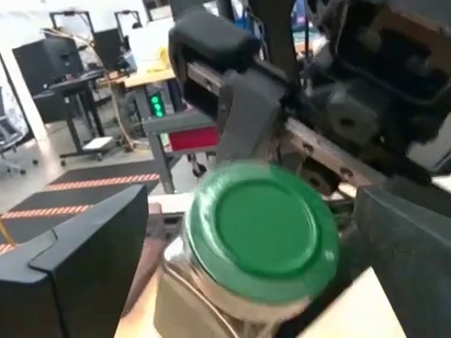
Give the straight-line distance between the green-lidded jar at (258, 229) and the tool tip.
12 millimetres

